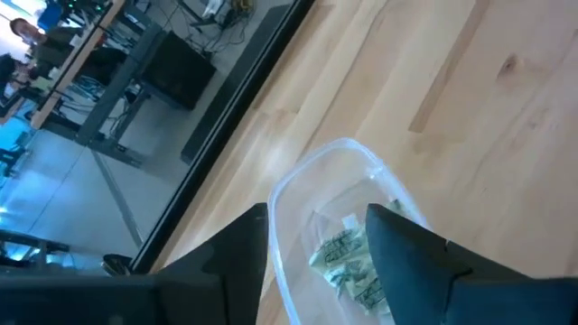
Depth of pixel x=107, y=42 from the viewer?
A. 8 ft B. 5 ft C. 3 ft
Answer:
A
